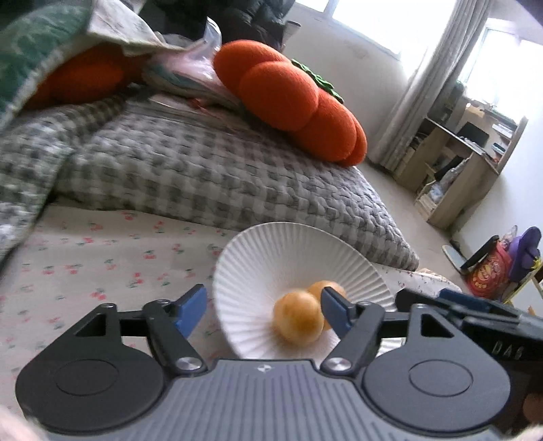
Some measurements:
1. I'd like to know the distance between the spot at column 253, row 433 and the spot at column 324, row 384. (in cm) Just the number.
2.1
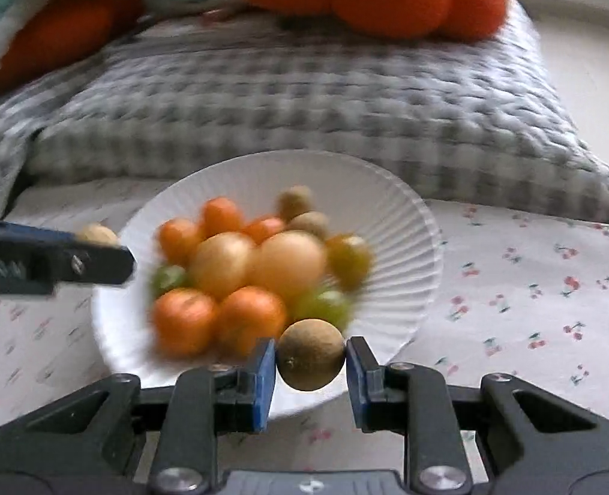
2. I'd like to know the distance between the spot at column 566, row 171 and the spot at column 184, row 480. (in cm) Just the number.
34.5
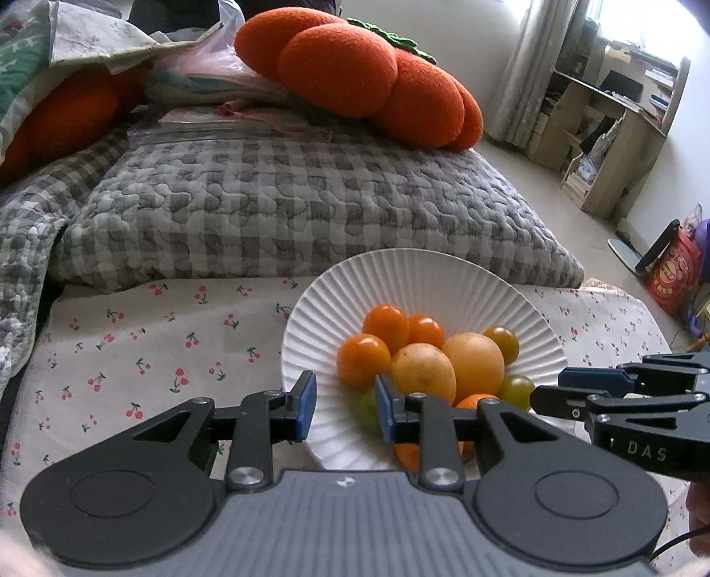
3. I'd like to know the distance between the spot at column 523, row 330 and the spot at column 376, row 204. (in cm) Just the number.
16.8
